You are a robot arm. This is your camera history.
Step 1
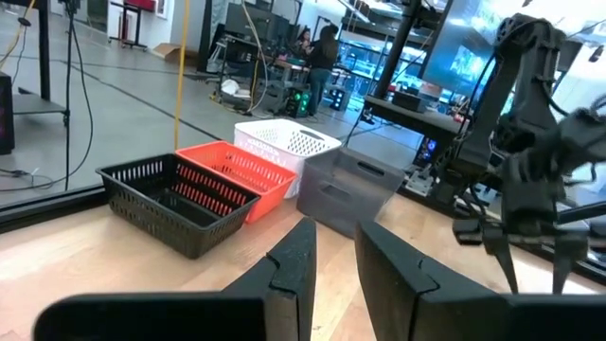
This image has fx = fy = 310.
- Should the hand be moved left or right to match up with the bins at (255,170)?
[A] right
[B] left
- B
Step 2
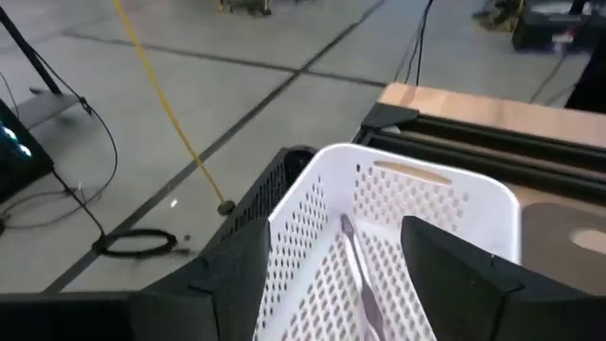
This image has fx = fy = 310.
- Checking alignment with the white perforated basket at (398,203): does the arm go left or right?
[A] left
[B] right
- B
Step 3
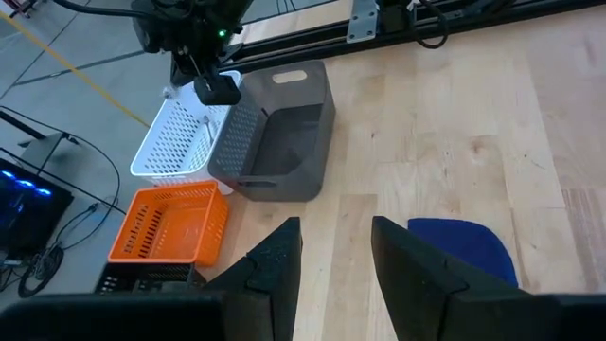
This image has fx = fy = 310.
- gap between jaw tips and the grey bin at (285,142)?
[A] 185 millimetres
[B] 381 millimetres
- B
